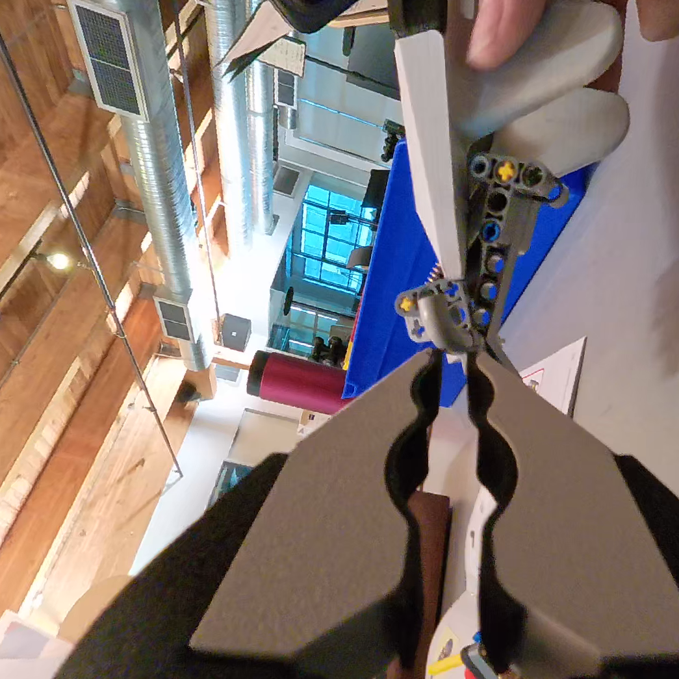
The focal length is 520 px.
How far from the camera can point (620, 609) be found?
0.059 metres

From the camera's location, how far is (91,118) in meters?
4.839

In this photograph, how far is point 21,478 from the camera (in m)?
5.358

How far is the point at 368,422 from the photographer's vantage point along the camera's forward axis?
0.343ft

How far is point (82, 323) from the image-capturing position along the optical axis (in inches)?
209.34

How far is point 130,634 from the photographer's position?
69 mm

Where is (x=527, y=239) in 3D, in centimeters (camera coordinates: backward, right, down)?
(-15.6, 5.8, -3.0)

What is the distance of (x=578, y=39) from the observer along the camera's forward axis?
5.52 inches

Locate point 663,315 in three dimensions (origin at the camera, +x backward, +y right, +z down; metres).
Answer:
(-0.162, 0.111, -0.008)

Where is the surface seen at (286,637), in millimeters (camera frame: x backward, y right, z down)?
(-64, -6, 38)

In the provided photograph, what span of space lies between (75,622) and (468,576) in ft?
1.266

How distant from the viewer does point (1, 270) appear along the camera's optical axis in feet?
13.030

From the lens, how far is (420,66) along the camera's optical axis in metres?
0.152
